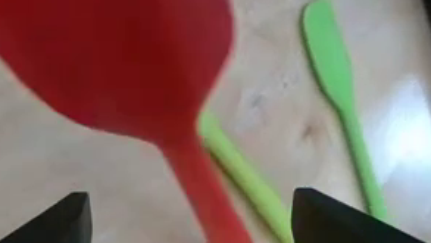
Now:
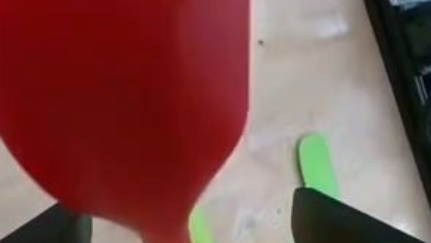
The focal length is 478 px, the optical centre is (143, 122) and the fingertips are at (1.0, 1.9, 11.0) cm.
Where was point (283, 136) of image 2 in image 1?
[285, 7]
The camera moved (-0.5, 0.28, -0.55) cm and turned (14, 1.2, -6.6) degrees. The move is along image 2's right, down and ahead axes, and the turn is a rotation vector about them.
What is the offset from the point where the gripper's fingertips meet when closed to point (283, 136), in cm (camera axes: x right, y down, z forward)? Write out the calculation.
In image 1: (285, 7)
Lens distortion: small
Corrected for the turn = (285, 7) rotated by (-14, -1.2, 6.6) degrees = (276, 142)
Shift in x = 276 - 283 = -7 px, too small to triangulate
Estimated depth: about 28.4 cm
Right of the camera = (x - centre x) * depth / focal length = (283 - 143) * 28.4 / 478 = 8.3 cm
Down from the camera = (y - centre y) * depth / focal length = (136 - 122) * 28.4 / 478 = 0.8 cm
Offset = (right, down, depth) - fingertips = (8.3, 0.8, 28.4) - (1.0, 1.9, 11.0) = (7.3, -1.1, 17.4) cm
Is that point where the fingertips would close? no
